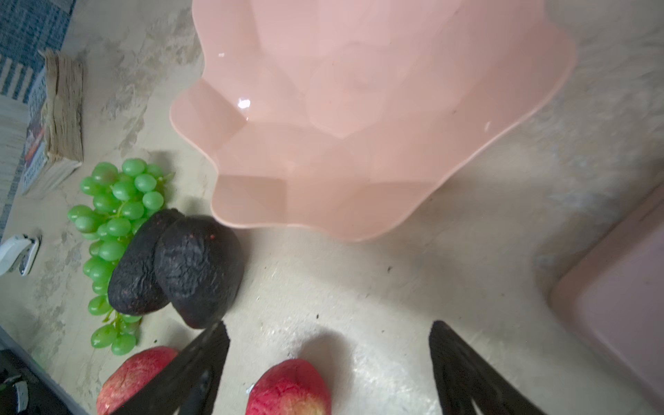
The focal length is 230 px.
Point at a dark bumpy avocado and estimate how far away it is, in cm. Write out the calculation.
Location: (199, 260)
Edge pixels: (173, 224), (229, 307)
Size in the image = √((229 - 173)² + (307 - 224)²) = 100 px
True size ≈ 7.7 cm
Depth = focal length × true size / size in the image = 230 × 7.7 / 100 = 17.7 cm
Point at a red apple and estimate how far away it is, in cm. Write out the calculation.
Location: (291, 391)
Edge pixels: (253, 386), (326, 386)
Size in the image = 326 - 253 = 73 px
True size ≈ 4.7 cm
Depth = focal length × true size / size in the image = 230 × 4.7 / 73 = 14.8 cm
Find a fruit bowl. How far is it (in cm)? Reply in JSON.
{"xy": [347, 100], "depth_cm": 19.8}
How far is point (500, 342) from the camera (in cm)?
13.9
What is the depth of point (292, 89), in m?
0.22
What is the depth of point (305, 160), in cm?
19.1
